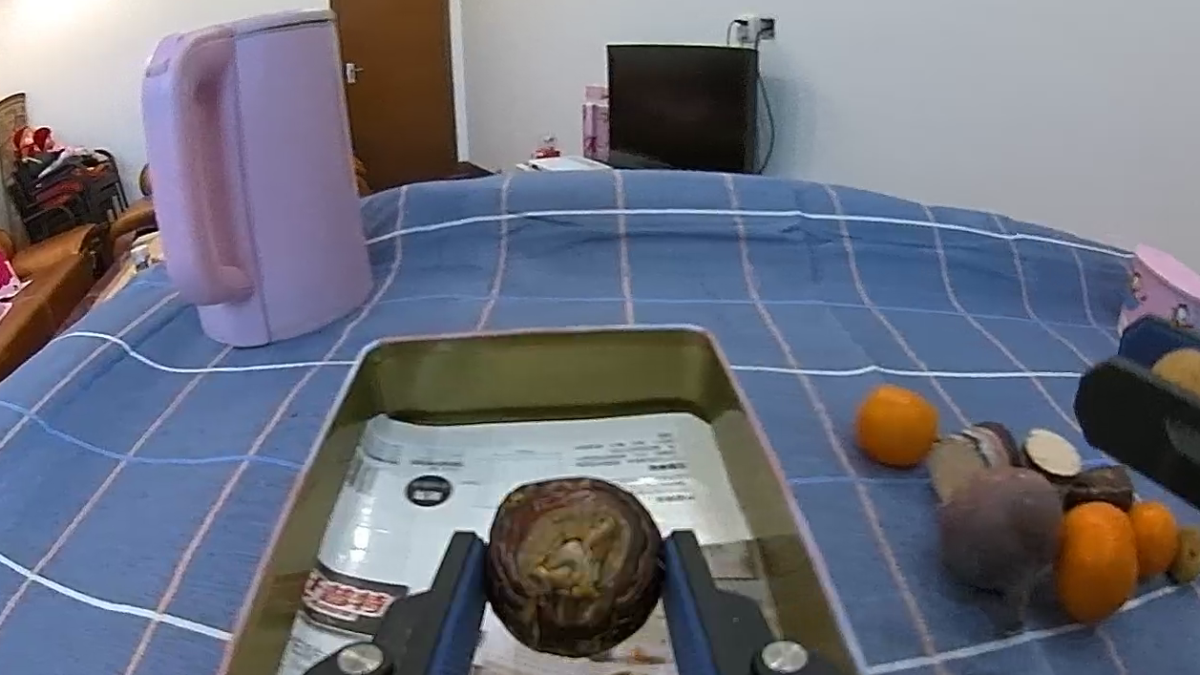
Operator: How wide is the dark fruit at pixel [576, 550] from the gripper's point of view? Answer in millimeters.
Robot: Roughly 33 mm.
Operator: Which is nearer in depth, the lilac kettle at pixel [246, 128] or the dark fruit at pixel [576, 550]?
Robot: The dark fruit.
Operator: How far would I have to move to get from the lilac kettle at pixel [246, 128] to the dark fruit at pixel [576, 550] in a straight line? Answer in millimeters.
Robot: That's roughly 320 mm.
